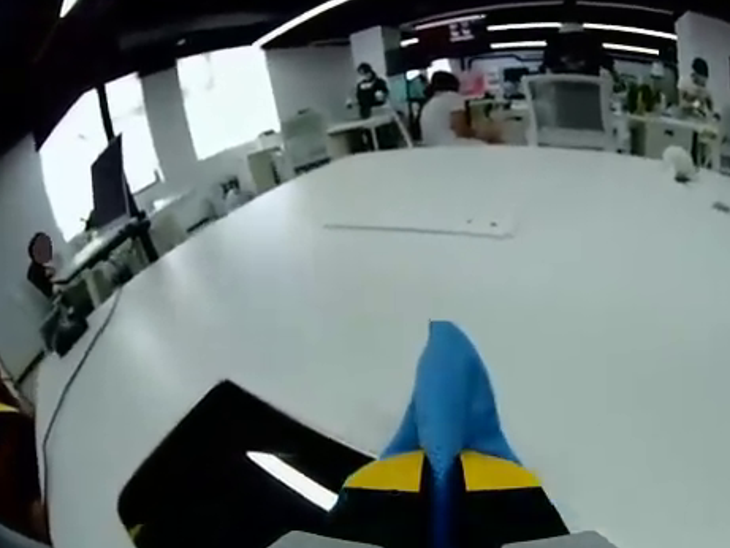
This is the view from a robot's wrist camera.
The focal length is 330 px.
Measure how far the point at [376, 360] and the point at [307, 132] are from each other. (in centimeters) 374.6
Work out how far the point at [376, 360] is from the camera's viewpoint. (in centimeters) 24.2
Judging by depth only, is the point at [434, 263] nearer to the viewer than the point at [307, 132]? Answer yes or no. Yes.
Quick check: how far is the point at [447, 314] from the point at [281, 317]? (in centimeters) 16.5
Need depth of the point at [447, 314] from the camera. (in centimeters) 26.7
